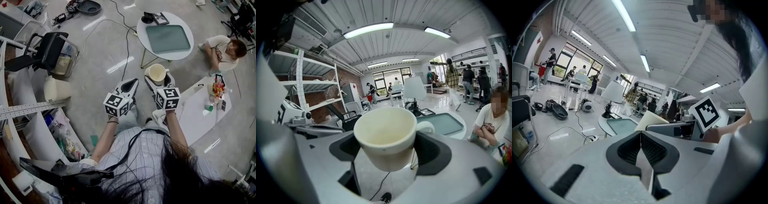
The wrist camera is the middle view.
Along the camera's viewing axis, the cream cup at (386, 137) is 13 centimeters out.
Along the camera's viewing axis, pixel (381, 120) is 12 centimeters out.
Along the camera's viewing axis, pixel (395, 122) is 12 centimeters out.
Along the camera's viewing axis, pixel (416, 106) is 53 centimeters out.
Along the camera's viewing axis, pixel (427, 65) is 426 centimeters out.
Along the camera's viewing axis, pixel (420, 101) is 276 centimeters out.
